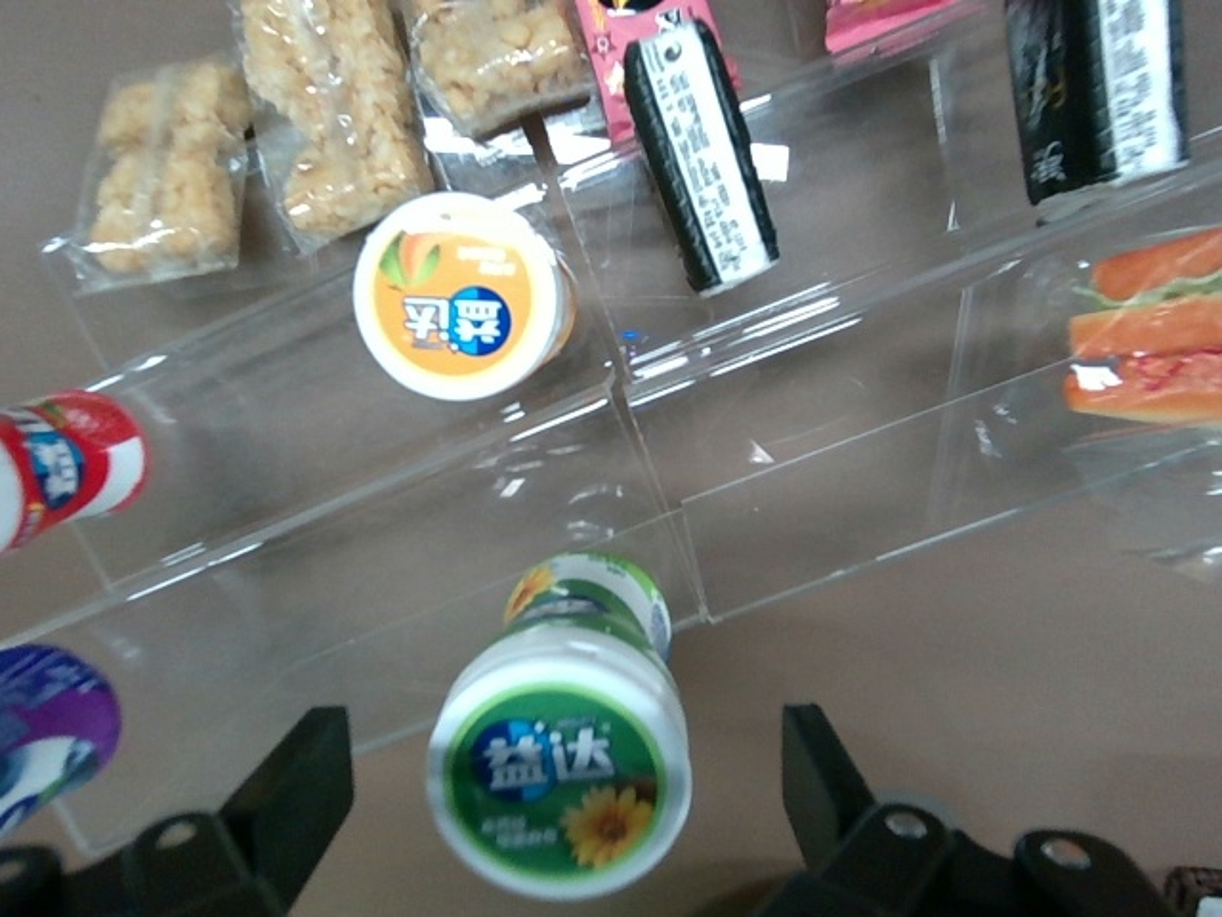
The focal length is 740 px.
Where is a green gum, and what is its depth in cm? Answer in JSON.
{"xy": [558, 749], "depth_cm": 14.8}
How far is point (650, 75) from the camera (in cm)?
21.0
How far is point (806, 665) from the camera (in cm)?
38.7
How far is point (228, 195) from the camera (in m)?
0.314
